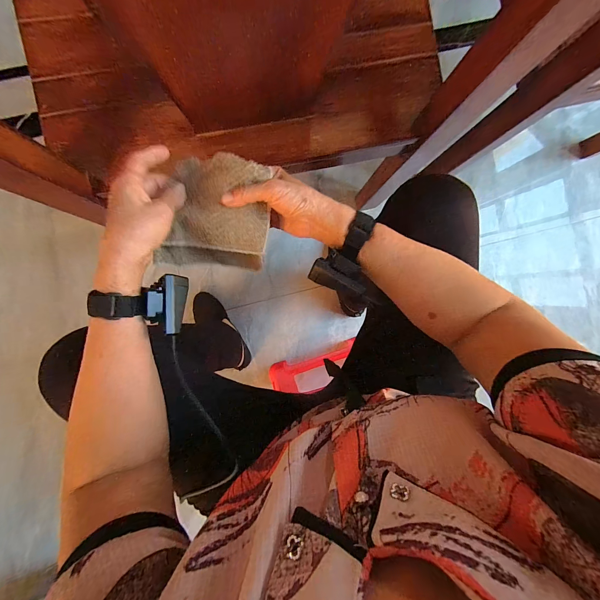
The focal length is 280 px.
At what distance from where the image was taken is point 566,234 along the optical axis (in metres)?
0.89

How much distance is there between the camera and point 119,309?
288 millimetres

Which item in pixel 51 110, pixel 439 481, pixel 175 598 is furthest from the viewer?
pixel 51 110

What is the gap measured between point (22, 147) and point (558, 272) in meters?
1.29

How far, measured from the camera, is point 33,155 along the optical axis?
1.099 feet

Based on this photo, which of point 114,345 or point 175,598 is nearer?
point 175,598

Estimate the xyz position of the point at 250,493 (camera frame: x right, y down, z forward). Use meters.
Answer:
(-0.042, 0.167, 0.241)

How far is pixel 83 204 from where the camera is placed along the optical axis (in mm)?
414

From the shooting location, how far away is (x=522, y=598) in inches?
4.78

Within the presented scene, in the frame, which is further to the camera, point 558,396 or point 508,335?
point 508,335

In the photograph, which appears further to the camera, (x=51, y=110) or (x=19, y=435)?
(x=19, y=435)

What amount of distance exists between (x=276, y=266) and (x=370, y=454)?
667 millimetres

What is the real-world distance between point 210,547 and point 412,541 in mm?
140

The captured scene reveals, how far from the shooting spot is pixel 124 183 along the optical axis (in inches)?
11.80

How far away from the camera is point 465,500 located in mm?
184

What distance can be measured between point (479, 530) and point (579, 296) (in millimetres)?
1106

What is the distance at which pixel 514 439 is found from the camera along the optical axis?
196mm

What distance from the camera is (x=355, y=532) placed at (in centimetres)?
18.4

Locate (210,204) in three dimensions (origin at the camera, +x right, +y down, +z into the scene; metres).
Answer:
(-0.106, -0.113, 0.333)

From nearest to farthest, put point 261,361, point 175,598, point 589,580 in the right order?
point 589,580, point 175,598, point 261,361

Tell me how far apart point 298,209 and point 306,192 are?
0.072 ft

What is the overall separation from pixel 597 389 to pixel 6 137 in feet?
1.93

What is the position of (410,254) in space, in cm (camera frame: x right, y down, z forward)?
(12.7, -5.2, 32.1)
